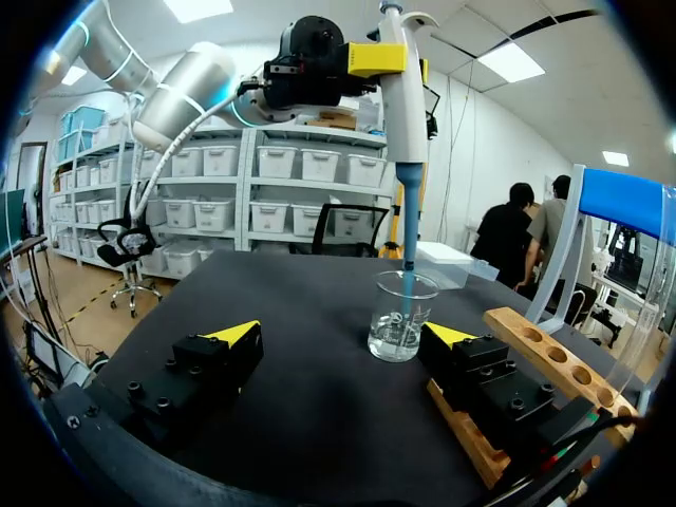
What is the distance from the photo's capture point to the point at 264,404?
0.137 m

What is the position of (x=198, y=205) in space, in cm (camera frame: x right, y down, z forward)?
(-110.1, -32.2, 142.0)

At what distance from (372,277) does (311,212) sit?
1228 mm

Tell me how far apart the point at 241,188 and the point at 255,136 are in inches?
15.96

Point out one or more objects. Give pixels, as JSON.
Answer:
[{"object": "beaker", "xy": [399, 331]}]

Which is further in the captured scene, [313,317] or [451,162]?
[451,162]

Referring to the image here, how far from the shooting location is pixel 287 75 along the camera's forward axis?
150 millimetres

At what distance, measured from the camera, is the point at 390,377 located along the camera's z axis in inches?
7.23

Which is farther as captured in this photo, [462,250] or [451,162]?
[462,250]

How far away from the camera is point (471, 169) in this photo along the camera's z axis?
2315 mm

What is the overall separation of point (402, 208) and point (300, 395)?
2.171 m

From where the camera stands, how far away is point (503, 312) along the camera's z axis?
148 mm

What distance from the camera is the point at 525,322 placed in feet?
0.421

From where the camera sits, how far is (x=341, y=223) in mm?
1247

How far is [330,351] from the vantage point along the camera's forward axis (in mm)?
217

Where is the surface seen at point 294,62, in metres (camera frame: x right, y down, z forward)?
(-0.044, -0.168, 0.147)

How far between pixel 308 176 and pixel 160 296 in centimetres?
154.7
